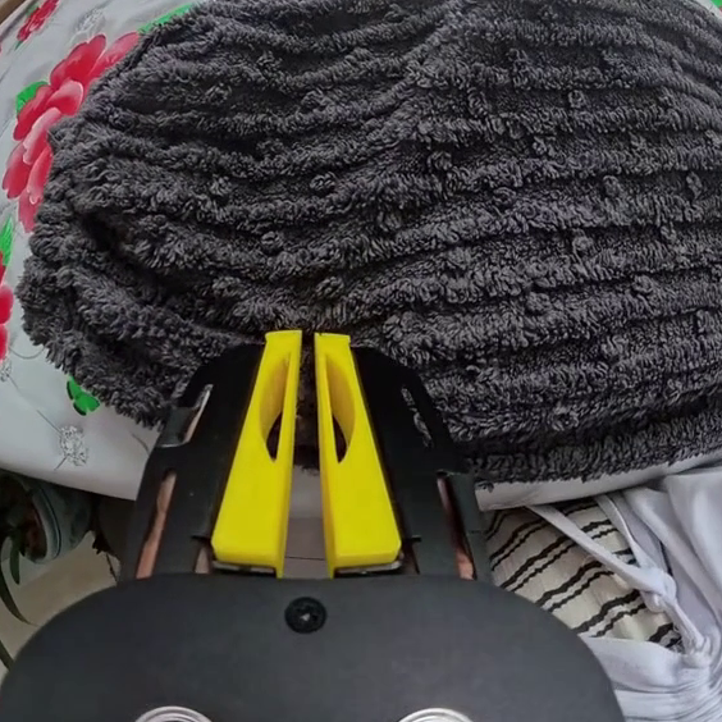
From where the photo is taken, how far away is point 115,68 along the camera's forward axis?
0.120 metres

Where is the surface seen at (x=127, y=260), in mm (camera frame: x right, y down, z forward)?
(-109, -47, 141)

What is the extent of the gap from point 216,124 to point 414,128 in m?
0.091

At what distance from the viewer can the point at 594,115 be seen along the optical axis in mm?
135

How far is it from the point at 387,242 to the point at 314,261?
1.32 inches

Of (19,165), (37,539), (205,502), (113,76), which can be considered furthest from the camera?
(37,539)

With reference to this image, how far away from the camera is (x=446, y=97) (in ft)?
0.455

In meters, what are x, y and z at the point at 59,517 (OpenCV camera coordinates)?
(-0.650, 0.369, 0.574)

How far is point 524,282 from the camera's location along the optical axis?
0.482 feet

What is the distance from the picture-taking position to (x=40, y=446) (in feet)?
0.688

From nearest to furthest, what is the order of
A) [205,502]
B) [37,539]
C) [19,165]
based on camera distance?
[205,502] → [19,165] → [37,539]

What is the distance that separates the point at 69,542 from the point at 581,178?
1.024 metres

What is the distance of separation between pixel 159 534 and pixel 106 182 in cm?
14.9

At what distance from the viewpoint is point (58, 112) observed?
0.625ft

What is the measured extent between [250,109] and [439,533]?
7.23 inches

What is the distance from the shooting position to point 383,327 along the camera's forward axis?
0.156 meters

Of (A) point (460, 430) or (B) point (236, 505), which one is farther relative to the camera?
(A) point (460, 430)

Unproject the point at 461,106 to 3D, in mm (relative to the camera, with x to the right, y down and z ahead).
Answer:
(51, -116, 140)

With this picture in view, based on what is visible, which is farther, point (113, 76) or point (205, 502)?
point (113, 76)

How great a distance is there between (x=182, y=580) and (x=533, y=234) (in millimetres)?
173

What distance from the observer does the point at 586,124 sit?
13.8 centimetres

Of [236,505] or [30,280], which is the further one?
[30,280]

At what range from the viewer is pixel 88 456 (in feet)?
0.669
